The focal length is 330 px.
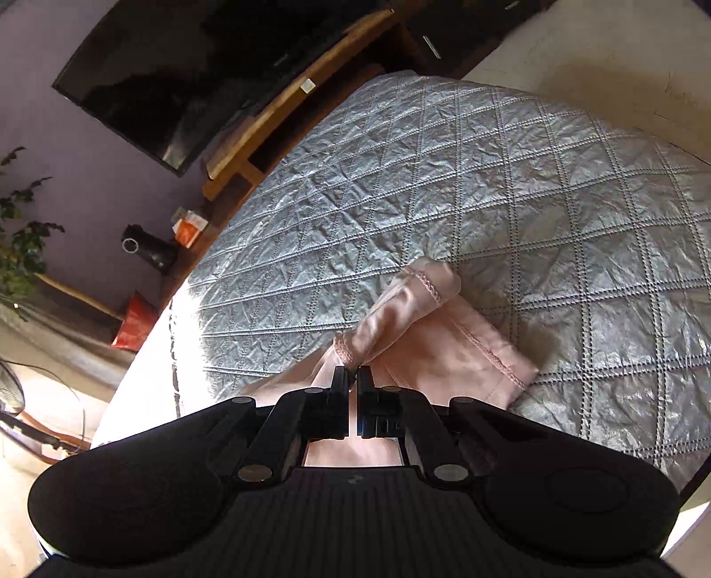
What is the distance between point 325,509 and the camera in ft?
0.154

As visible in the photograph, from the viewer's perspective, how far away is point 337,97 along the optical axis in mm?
930

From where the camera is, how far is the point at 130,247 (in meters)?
1.064

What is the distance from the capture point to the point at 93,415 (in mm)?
1106

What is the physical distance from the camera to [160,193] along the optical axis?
108.0 centimetres

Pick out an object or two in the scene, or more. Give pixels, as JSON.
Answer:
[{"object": "pale pink cotton garment", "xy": [427, 338]}]

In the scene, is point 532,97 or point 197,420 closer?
point 197,420

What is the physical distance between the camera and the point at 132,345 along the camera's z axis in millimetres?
1068

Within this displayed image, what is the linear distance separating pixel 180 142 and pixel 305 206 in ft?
2.634

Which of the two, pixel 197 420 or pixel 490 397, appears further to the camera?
pixel 490 397

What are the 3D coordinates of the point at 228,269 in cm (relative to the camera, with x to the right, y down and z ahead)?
(-20.1, -4.6, 50.8)

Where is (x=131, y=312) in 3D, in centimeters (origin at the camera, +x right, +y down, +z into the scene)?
(-82.3, 5.5, 103.5)

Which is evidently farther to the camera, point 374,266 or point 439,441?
point 374,266

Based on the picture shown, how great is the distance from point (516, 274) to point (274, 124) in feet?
3.006

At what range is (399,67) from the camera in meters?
1.027

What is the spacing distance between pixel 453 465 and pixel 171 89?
1.184m

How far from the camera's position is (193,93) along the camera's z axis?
2.764ft

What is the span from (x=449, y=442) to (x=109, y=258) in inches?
56.88
